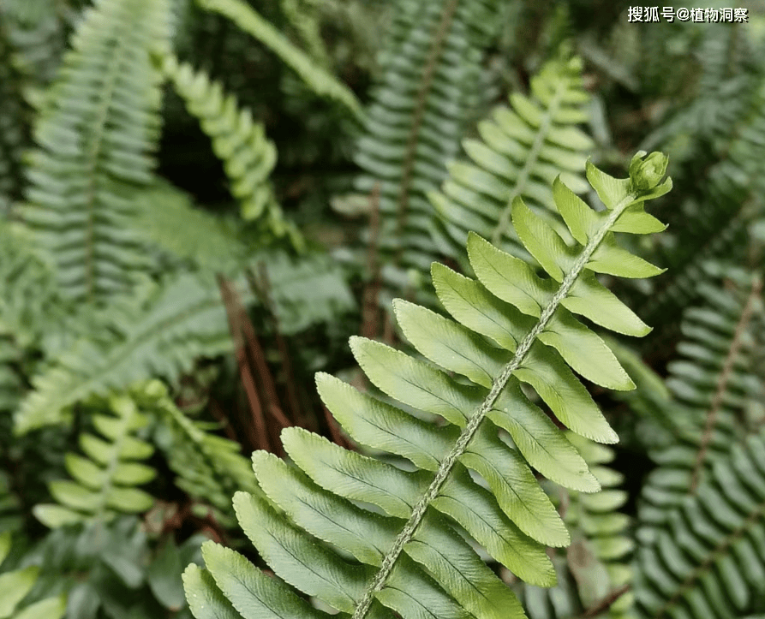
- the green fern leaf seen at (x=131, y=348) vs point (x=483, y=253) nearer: point (x=483, y=253)
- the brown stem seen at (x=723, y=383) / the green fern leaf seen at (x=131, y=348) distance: 36.8 cm
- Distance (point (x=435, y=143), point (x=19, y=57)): 30.0 cm
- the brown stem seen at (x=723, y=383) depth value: 64.2 cm
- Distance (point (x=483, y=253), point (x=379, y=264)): 22.1 cm
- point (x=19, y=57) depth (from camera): 70.8 cm
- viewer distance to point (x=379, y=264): 65.4 cm
